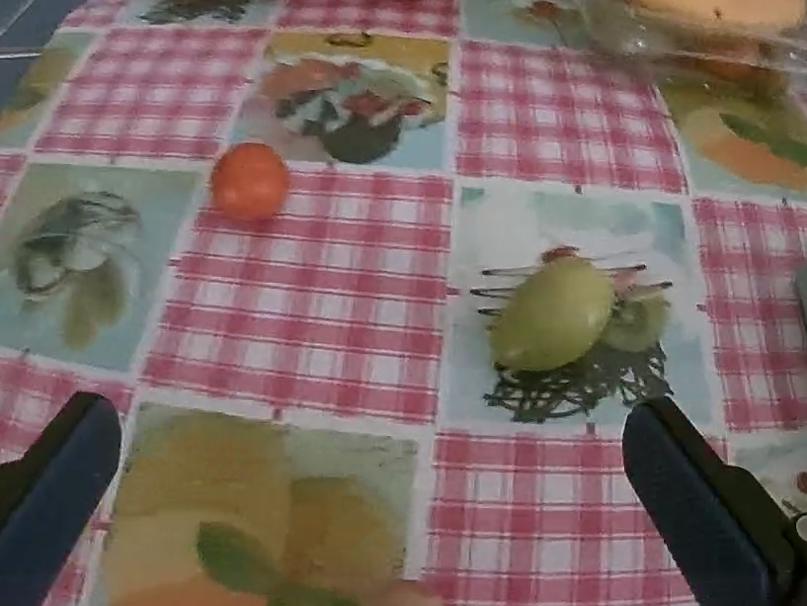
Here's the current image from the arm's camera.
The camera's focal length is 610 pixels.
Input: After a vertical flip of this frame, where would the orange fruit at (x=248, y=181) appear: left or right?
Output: left
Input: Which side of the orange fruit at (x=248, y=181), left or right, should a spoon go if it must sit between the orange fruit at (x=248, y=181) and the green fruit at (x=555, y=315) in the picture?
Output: right
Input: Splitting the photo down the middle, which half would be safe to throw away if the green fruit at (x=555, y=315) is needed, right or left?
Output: left
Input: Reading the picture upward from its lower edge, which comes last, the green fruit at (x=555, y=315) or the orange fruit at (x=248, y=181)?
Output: the orange fruit
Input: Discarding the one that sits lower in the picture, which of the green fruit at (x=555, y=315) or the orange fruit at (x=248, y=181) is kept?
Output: the orange fruit
